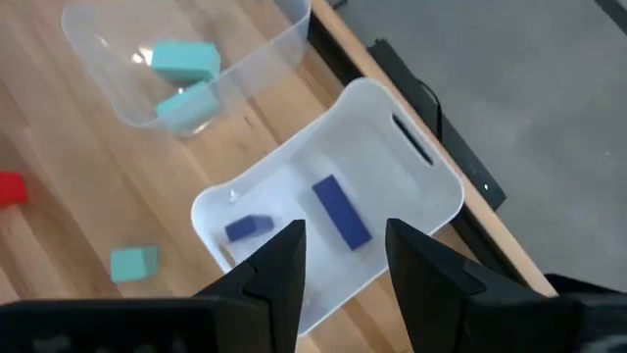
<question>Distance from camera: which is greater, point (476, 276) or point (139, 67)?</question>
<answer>point (139, 67)</answer>
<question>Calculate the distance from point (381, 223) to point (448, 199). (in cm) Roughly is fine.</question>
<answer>Roughly 8 centimeters in a straight line.</answer>
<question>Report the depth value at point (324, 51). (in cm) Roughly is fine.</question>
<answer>35 centimeters.</answer>
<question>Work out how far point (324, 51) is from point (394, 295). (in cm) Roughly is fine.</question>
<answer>Approximately 27 centimeters.</answer>
